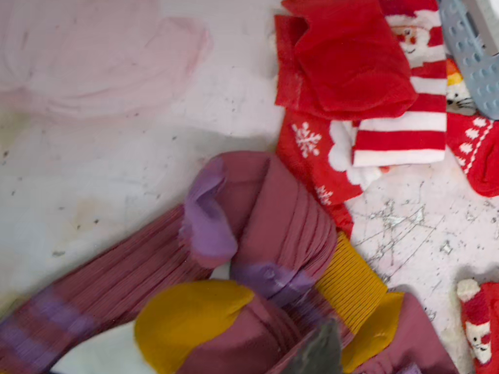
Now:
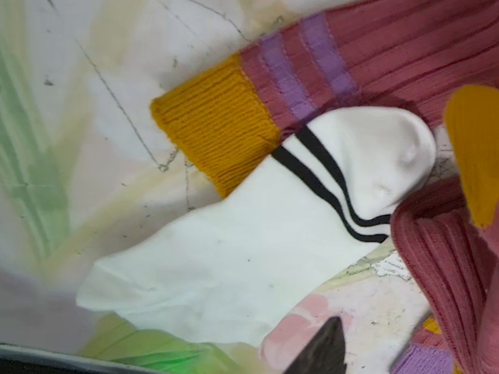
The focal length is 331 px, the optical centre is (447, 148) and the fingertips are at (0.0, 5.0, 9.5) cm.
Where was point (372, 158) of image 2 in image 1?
[118, 367]
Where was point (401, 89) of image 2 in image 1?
[137, 305]
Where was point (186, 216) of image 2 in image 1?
out of view
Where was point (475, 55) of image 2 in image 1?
[183, 261]
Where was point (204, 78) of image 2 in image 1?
out of view
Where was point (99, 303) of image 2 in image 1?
out of view
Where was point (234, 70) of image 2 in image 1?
out of view
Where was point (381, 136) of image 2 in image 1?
[121, 347]
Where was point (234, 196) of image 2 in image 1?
out of view
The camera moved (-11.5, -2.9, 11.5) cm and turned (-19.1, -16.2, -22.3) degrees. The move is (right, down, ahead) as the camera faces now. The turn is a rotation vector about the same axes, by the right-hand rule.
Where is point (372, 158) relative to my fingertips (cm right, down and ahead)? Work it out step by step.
In image 1: (118, 367)
Lens distortion: small
Corrected for the turn = (118, 367) rotated by (19.1, 16.2, 22.3) degrees = (260, 125)
Disparity in x = 260 - 372 = -112 px
Pixels from centre = 260 - 447 = -187 px
Depth = (focal length * move right - pixels from centre * move ahead) / disparity = (331 * (-11.5) - (-187) * 11.5) / (-112) = (-3806.5 - (-2150.5)) / (-112) = -1656 / (-112) = 14.8 cm
Right of the camera = (x - centre x) * depth / focal length = (372 - 447) * 14.8 / 331 = -3.4 cm
Down from the camera = (y - centre y) * depth / focal length = (158 - 148) * 14.8 / 331 = 0.4 cm
Offset = (right, down, depth) - fingertips = (-3.4, 0.4, 14.8) - (0.0, 5.0, 9.5) = (-3.4, -4.6, 5.3) cm
Is that point where the fingertips would close? no
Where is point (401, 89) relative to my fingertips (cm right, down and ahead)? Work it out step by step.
In image 1: (137, 305)
Lens distortion: small
Corrected for the turn = (137, 305) rotated by (19.1, 16.2, 22.3) degrees = (277, 87)
Disparity in x = 277 - 401 = -124 px
Pixels from centre = 277 - 447 = -170 px
Depth = (focal length * move right - pixels from centre * move ahead) / disparity = (331 * (-11.5) - (-170) * 11.5) / (-124) = (-3806.5 - (-1955)) / (-124) = -1851.5 / (-124) = 14.9 cm
Right of the camera ~ -2.1 cm
Down from the camera ~ -2.5 cm
Offset = (right, down, depth) - fingertips = (-2.1, -2.5, 14.9) - (0.0, 5.0, 9.5) = (-2.1, -7.5, 5.4) cm
Is that point where the fingertips would close? no
